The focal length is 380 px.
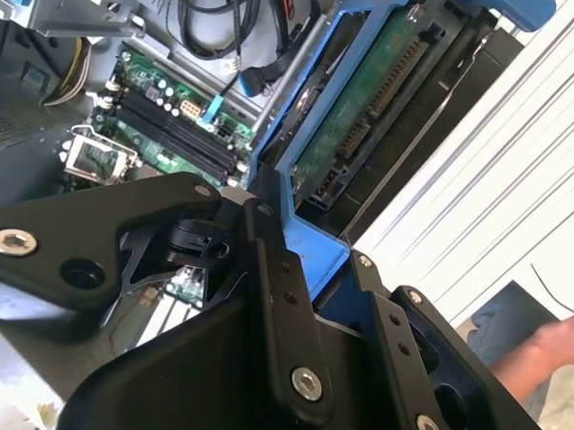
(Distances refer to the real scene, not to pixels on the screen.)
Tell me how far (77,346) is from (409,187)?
0.419 meters

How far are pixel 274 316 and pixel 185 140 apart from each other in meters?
0.358

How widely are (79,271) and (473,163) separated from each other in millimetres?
437

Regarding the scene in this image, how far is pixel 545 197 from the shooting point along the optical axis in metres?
0.432

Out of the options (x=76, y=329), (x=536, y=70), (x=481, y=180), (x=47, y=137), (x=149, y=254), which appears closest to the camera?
(x=76, y=329)

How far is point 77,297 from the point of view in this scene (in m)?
0.062

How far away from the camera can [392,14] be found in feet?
0.436

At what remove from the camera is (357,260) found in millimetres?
123

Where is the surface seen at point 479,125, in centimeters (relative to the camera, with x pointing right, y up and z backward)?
(20.6, 9.6, -40.3)

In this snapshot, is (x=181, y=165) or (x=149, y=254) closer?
(x=149, y=254)

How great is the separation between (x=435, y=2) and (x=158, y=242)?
113mm

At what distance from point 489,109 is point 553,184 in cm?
12.0

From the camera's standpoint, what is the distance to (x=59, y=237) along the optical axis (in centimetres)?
6.9

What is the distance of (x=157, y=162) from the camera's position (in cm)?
42.0

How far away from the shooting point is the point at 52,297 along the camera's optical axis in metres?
0.060

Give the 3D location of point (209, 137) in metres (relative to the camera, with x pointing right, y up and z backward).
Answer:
(-0.083, 0.083, -0.401)

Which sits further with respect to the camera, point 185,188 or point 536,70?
point 536,70

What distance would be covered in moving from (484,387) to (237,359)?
0.199 ft

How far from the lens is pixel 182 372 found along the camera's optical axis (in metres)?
0.062

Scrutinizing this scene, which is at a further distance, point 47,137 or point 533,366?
point 533,366

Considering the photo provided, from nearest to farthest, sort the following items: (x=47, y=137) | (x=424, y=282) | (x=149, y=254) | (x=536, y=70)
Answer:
(x=149, y=254) → (x=47, y=137) → (x=536, y=70) → (x=424, y=282)

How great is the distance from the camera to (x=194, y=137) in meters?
0.398

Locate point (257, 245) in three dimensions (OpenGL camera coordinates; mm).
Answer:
(-7, -8, -93)
